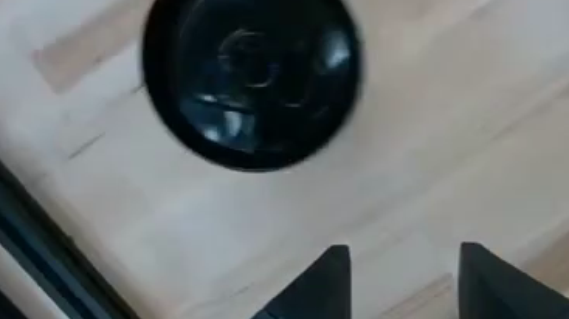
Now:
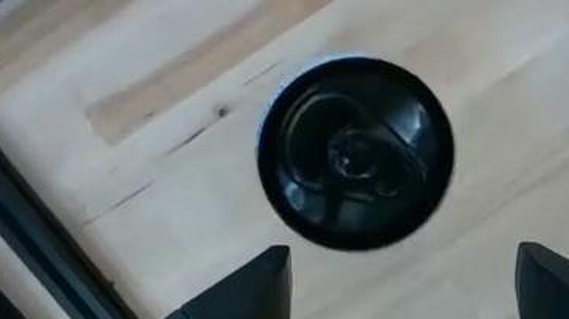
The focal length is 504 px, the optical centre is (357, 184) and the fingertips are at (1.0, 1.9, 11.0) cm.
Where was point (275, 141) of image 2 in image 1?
[166, 53]
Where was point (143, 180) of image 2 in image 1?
[95, 131]
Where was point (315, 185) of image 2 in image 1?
[211, 98]
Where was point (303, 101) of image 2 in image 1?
[191, 4]
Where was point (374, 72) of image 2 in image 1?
out of view
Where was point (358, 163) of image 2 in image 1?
[255, 71]
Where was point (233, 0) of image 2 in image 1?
out of view
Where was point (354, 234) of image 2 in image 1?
[257, 151]
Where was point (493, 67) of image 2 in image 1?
[463, 1]
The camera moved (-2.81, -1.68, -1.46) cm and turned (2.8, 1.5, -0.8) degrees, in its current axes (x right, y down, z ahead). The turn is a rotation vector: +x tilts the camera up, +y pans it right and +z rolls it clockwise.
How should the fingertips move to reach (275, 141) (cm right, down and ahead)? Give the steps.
In image 1: (166, 53)
Lens distortion: small
Without the rotation = (166, 53) rotated by (-2.8, -1.5, 0.8) degrees = (155, 75)
Disparity in x = 155 − 275 = -120 px
Pixels from centre = 155 − 357 = -202 px
Depth = (focal length × move right − pixels from centre × move ahead) / disparity = (504 × (-2.81) − (-202) × (-1.46)) / (-120) = (-1416.24 − 294.92) / (-120) = -1711.16 / (-120) = 14.3 cm
Right of the camera = (x − centre x) × depth / focal length = (275 − 357) × 14.3 / 504 = -2.3 cm
Down from the camera = (y − centre y) × depth / focal length = (141 − 184) × 14.3 / 504 = -1.2 cm
From the fingertips = (right, down, depth) − fingertips = (-2.3, -1.2, 14.3) − (1.0, 1.9, 11.0) = (-3.3, -3.1, 3.3) cm
Between the fingers? no
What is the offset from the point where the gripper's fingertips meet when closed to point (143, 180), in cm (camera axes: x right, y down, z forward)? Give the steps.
In image 1: (95, 131)
Lens distortion: small
Without the rotation = (95, 131) rotated by (-2.8, -1.5, 0.8) degrees = (80, 151)
Disparity in x = 80 − 143 = -63 px
Pixels from centre = 80 − 357 = -277 px
Depth = (focal length × move right − pixels from centre × move ahead) / disparity = (504 × (-2.81) − (-277) × (-1.46)) / (-63) = (-1416.24 − 404.42) / (-63) = -1820.66 / (-63) = 28.9 cm
Right of the camera = (x − centre x) × depth / focal length = (143 − 357) × 28.9 / 504 = -12.3 cm
Down from the camera = (y − centre y) × depth / focal length = (180 − 184) × 28.9 / 504 = -0.2 cm
From the fingertips = (right, down, depth) − fingertips = (-12.3, -0.2, 28.9) − (1.0, 1.9, 11.0) = (-13.3, -2.1, 17.9) cm
Between the fingers? no
